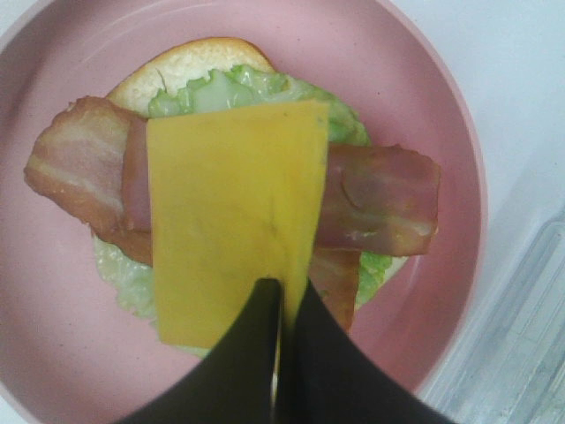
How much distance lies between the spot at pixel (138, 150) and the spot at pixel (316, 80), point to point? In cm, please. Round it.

8cm

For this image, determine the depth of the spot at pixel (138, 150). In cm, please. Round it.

16cm

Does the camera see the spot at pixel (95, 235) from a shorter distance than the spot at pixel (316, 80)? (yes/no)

Yes

